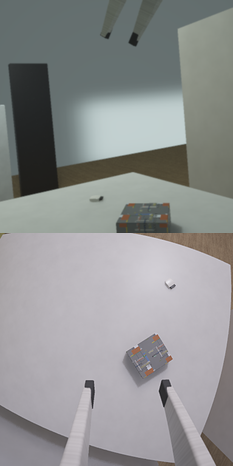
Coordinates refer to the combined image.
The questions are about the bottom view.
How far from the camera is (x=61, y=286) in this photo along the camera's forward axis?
0.477 meters

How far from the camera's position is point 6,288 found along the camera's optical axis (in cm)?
49.3

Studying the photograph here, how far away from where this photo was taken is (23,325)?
47.9 cm

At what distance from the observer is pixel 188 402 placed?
0.436m

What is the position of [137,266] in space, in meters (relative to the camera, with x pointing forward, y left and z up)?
(0.466, -0.068, 0.263)

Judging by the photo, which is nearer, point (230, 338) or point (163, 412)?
point (163, 412)

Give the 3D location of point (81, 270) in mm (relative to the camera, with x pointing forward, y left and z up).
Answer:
(476, 111, 260)

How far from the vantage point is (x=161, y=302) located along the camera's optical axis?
0.456 m

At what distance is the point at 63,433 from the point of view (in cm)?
45.2

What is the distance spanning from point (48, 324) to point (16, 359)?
6.64 inches

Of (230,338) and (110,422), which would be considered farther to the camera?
(230,338)

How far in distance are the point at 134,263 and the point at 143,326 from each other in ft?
0.687

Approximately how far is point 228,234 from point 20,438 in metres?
2.496

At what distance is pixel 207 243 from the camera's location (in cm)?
120.0

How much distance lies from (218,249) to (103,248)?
146.2 cm

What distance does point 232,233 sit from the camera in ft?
3.902
